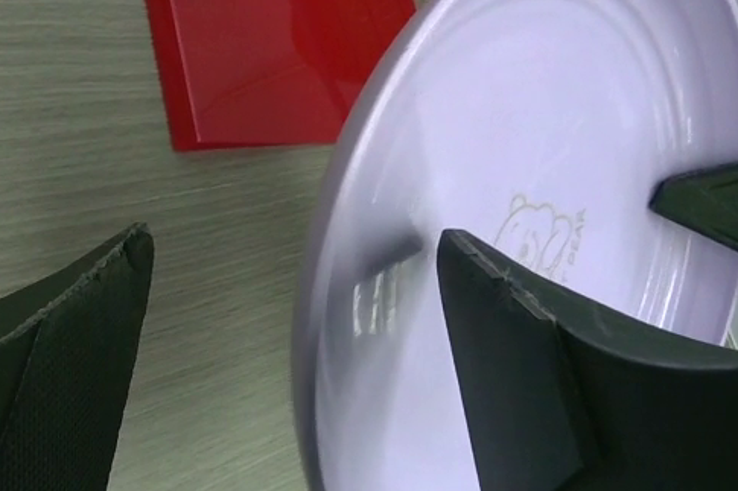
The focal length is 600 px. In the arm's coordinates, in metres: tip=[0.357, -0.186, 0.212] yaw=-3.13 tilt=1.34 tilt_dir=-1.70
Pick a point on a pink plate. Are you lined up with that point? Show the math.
Pink plate: pixel (574, 72)
Spot straight below the gripper: (300, 240)
Error right in the image ≈ 0.073 m
Error up in the image ≈ 0.054 m
Image right, in the arm's axes = (cos(yaw), sin(yaw)) = (cos(-3.13), sin(-3.13)) = (-1.000, -0.012)
Image up, in the arm's axes = (-sin(yaw), cos(yaw)) = (0.012, -1.000)
Move = error right × image right + error up × image up = 0.073 × (-1.000, -0.012) + 0.054 × (0.012, -1.000) = (-0.072, -0.055) m
Goal = tip + move = (0.357, -0.186) + (-0.072, -0.055) = (0.285, -0.241) m
Length of the move = √((-0.072)² + (-0.055)²) = 0.091 m
Lined up (within 0.02 m)? 0.091 ≥ 0.02, so no
